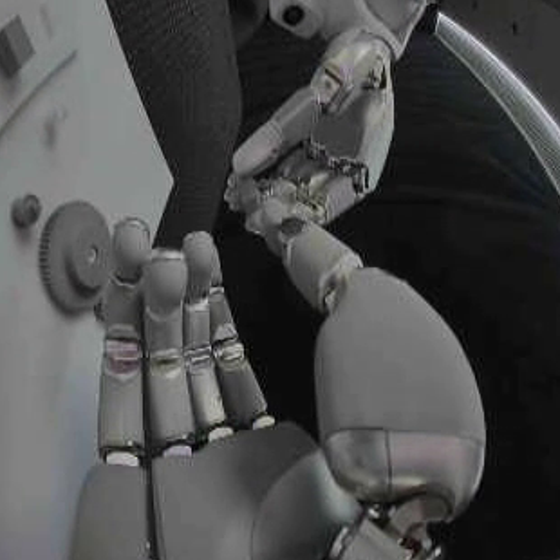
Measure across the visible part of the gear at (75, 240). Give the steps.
Real size ≈ 6.0 cm
Opposite edges: (75, 201), (75, 313)
Size in the image = 313 - 201 = 112 px
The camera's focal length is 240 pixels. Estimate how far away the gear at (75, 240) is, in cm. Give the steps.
Distance = focal length × real size / size in the image = 240 × 6.0 / 112 = 12.9 cm
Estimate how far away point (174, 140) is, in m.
0.273
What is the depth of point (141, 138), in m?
0.204
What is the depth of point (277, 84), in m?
1.197
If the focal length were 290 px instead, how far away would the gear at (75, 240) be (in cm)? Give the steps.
Distance = focal length × real size / size in the image = 290 × 6.0 / 112 = 15.5 cm
